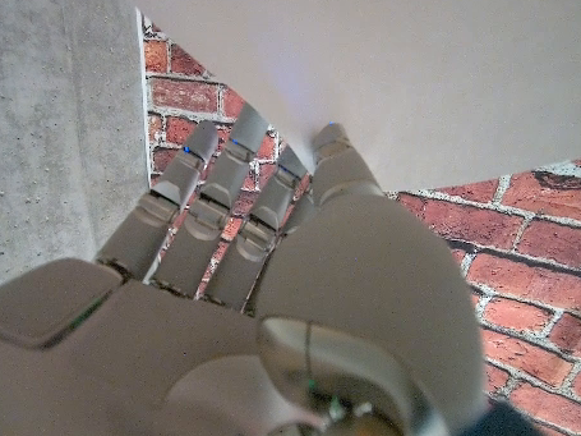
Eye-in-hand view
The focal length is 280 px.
Which one is less deep in the scene, the surface at [98, 133] or the surface at [1, 232]? Return JSON.
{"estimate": "surface at [1, 232]"}
Less than 30 centimeters between the lens and the surface at [134, 127]? Return JSON.
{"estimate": false}
What is the distance between the camera and the surface at [121, 154], in centimeters? Return JSON.
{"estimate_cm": 60.2}
Work out how far the surface at [77, 13] is from the camera's viewpoint. Measure in centimeters. Return JSON.
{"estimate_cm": 44.3}
is the camera less than 30 centimeters away from the surface at [162, 78]
Return JSON.
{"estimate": false}
what is distance of the surface at [567, 380] to the camera
Measure in centimeters. Return JSON.
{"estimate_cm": 55.5}
